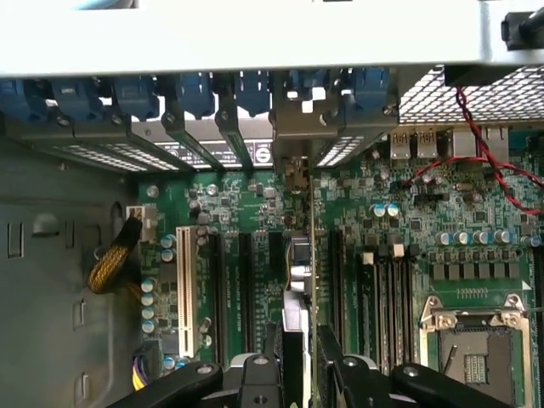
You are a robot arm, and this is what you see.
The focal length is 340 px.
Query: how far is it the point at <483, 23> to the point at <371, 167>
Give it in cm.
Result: I get 15.2 cm.
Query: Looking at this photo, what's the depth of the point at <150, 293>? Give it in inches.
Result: The point at <150, 293> sits about 9.0 in away.
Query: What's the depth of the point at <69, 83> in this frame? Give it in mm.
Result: It's about 109 mm away.
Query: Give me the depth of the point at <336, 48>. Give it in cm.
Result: Close to 8.3 cm.
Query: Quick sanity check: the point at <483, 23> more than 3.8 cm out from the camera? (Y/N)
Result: Y
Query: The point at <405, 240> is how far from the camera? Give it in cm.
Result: Estimated at 23.3 cm.
